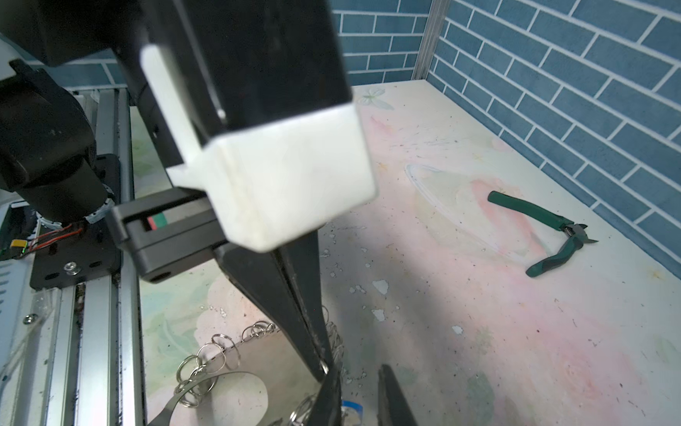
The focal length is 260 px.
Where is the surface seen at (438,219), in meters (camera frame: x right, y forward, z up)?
(0.158, 0.408, -0.011)

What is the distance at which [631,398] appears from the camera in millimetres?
259

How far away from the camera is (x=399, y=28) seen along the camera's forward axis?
70.5 cm

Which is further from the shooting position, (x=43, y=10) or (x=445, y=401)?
(x=445, y=401)

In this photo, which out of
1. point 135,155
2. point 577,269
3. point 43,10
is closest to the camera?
point 43,10

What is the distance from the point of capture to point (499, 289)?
1.101ft

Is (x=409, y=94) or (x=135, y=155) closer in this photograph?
(x=135, y=155)

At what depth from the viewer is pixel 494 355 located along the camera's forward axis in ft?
0.911

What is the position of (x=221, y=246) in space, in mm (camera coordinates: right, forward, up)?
(-48, 109, -13)

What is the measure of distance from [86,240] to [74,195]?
47mm

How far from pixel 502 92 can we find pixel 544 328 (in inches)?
20.47

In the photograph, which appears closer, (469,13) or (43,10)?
(43,10)

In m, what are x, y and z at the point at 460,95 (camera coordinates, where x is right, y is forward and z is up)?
(0.330, 0.716, 0.298)

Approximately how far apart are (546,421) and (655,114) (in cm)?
48.1

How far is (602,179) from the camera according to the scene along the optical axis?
1.538 feet

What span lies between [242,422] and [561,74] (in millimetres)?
723

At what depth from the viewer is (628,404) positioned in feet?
0.836

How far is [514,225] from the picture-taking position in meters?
0.417

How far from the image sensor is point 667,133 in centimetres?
38.7

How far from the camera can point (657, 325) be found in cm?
32.2

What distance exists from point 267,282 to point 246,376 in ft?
0.604

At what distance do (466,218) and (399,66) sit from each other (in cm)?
54.7

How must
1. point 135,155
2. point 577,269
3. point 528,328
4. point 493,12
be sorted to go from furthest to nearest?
point 493,12
point 135,155
point 577,269
point 528,328
